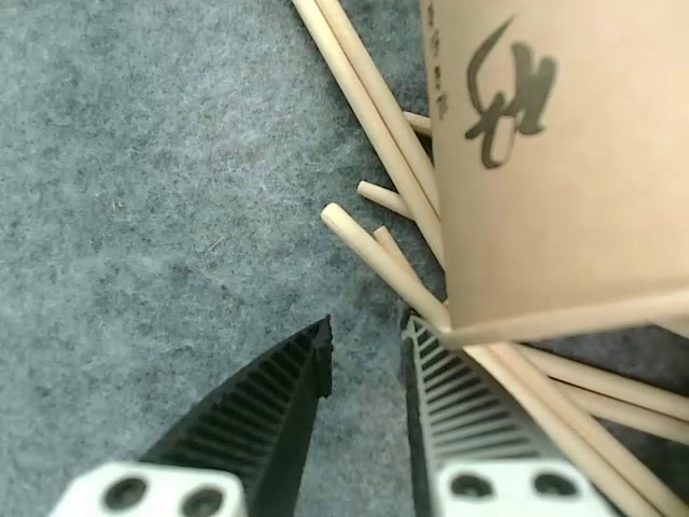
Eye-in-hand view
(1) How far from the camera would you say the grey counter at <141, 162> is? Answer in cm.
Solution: roughly 15 centimetres
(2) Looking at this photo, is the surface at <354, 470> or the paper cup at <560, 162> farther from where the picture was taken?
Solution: the surface at <354, 470>
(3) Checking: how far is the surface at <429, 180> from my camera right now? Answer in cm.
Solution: roughly 13 centimetres
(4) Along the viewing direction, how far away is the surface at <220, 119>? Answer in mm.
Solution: roughly 145 millimetres
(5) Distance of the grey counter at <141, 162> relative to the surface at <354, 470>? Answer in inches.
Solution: roughly 4 inches
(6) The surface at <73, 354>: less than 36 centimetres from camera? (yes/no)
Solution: yes
